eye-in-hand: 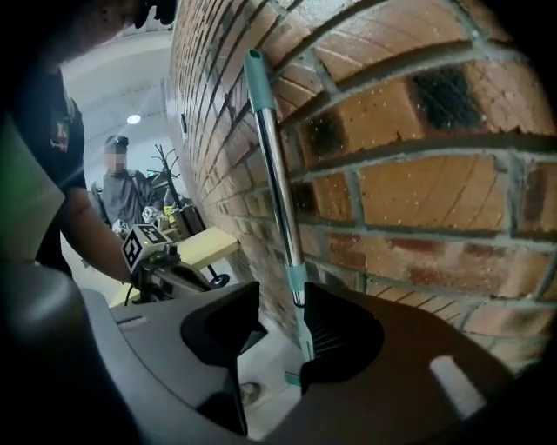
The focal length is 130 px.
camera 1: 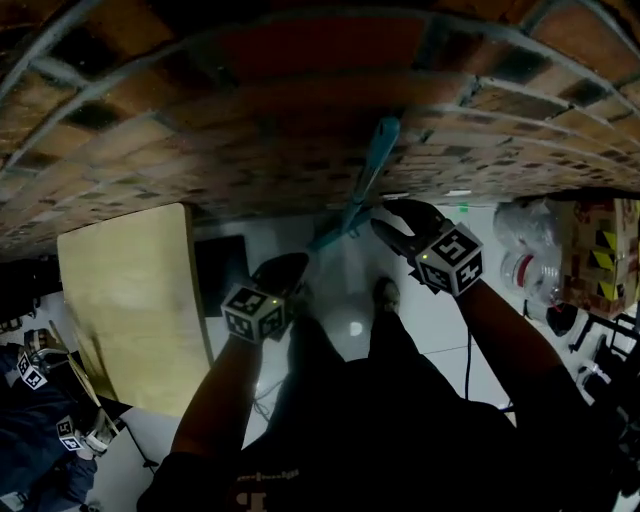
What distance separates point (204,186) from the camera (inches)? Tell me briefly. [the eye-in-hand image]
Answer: Estimated at 25.6 in.
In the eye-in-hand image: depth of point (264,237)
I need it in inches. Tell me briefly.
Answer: I'd say 11.6 in.
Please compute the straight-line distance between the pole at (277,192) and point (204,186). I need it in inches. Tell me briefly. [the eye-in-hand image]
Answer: Just about 27.3 in.
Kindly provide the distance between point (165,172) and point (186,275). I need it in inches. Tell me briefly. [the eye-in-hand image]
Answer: Best guess: 60.5 in.
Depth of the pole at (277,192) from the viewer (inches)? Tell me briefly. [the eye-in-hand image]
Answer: Somewhere near 4.7 in.
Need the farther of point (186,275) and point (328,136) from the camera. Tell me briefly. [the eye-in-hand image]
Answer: Point (186,275) is more distant.
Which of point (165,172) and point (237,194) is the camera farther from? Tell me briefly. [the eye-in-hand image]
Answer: point (165,172)
